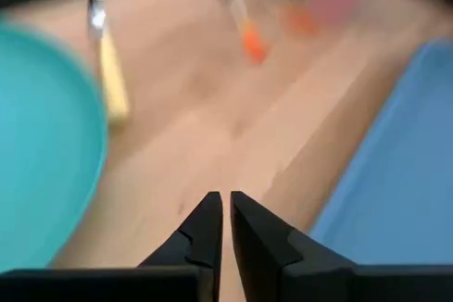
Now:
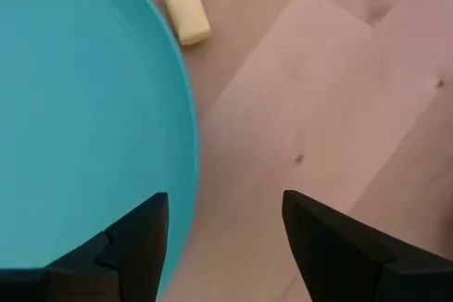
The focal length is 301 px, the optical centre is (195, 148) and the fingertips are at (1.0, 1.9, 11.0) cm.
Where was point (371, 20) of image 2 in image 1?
[236, 131]
